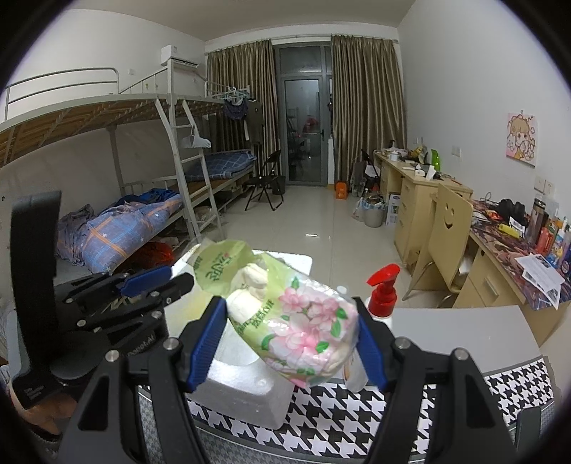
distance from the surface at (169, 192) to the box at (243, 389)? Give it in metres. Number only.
1.9
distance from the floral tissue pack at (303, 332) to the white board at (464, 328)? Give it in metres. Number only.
0.4
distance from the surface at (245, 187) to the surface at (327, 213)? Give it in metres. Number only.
1.4
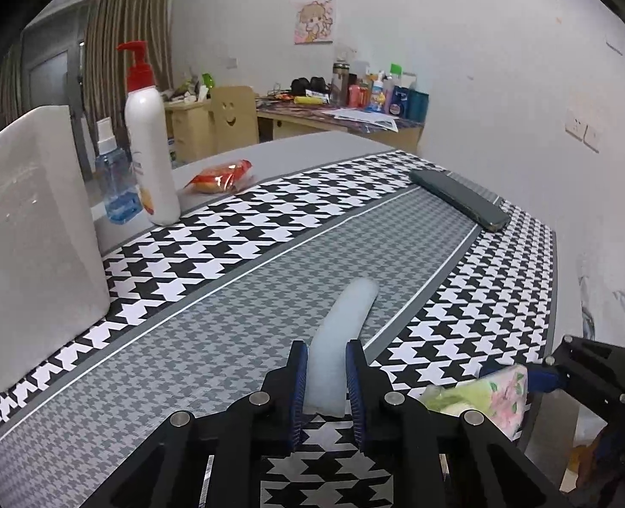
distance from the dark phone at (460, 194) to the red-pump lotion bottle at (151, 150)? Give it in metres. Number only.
0.4
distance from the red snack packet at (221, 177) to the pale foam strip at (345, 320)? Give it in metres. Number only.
0.2
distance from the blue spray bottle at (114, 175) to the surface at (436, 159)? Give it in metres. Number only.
1.2
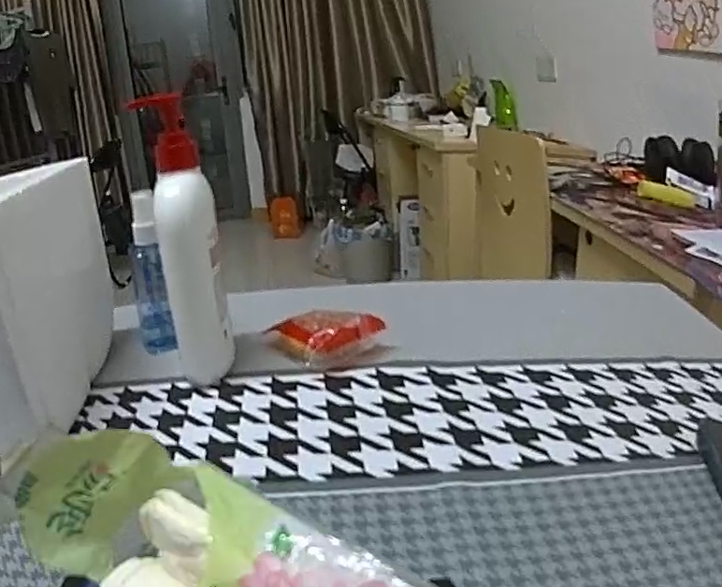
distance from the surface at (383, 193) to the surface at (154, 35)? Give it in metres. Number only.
2.0
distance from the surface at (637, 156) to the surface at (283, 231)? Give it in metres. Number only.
2.3
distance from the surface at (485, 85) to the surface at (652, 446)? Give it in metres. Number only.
2.8
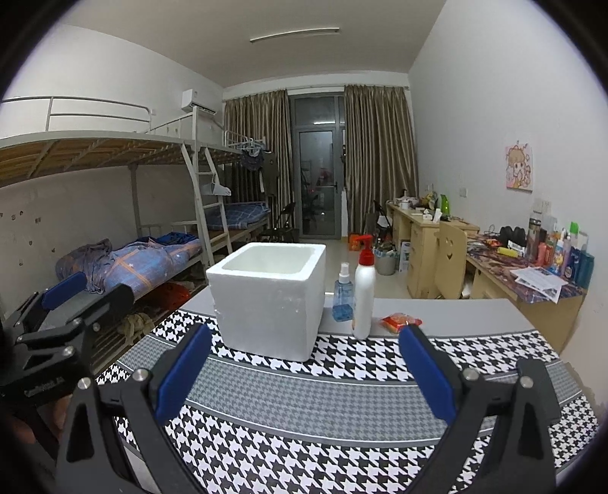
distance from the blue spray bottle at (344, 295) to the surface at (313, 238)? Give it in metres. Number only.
3.7
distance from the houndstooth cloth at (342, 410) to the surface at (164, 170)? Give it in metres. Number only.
3.2
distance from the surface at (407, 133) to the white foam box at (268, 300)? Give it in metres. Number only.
3.9
